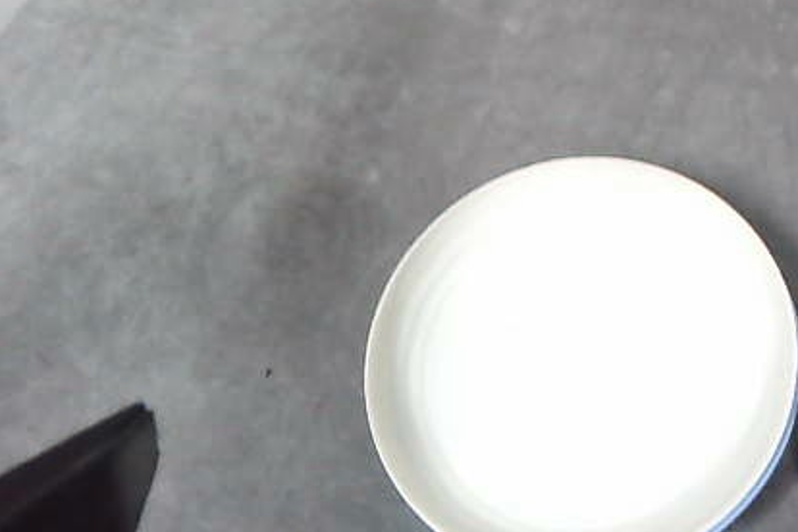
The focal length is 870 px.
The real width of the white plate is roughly 20 centimeters.
